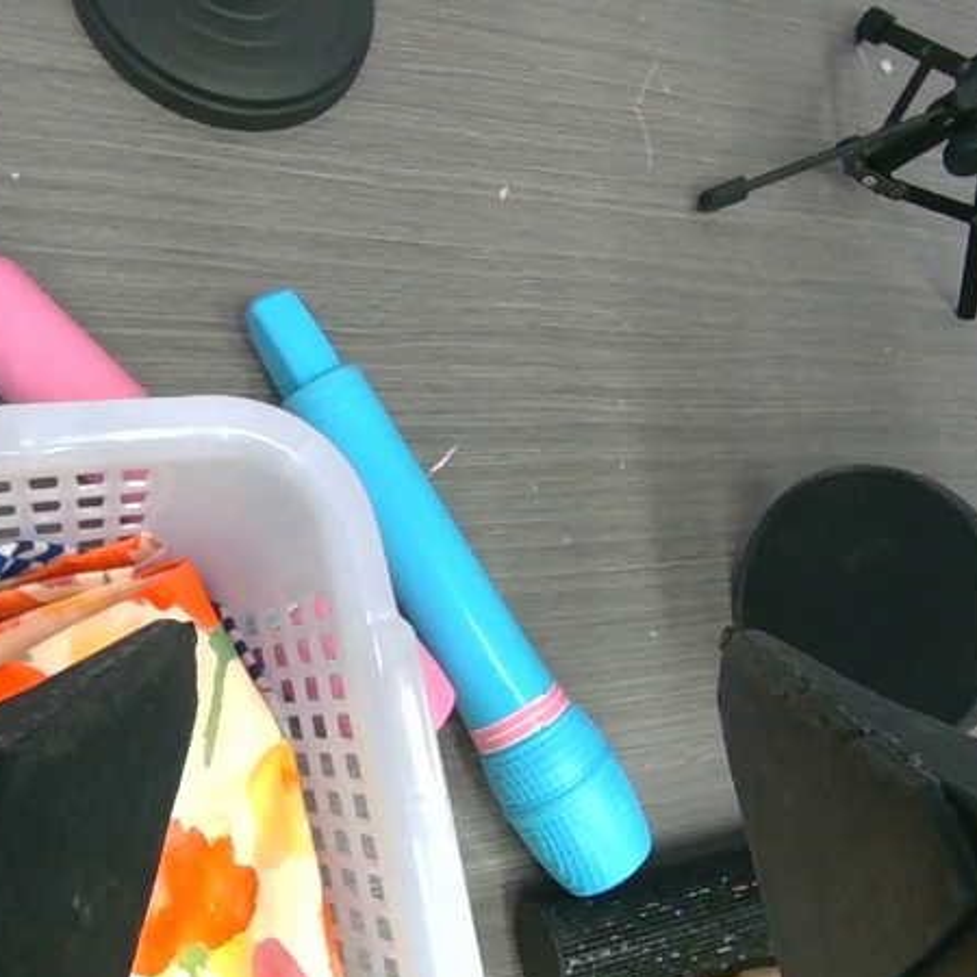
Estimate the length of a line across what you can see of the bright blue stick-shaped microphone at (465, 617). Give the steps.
Physical span ≈ 23.2 cm
Opposite edges: (282, 292), (616, 885)
Span in the image = sqrt((616 - 282)^2 + (885 - 292)^2) = 681 px
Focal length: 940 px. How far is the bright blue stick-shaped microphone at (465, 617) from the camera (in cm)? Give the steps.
Depth = focal length * physical span / span in the image = 940 * 23.2 / 681 = 32.0 cm
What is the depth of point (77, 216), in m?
0.319
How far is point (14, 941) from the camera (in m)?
0.089
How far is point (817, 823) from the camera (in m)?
0.106
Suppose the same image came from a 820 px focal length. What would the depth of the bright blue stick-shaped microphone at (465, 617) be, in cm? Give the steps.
Depth = focal length * physical span / span in the image = 820 * 23.2 / 681 = 27.9 cm
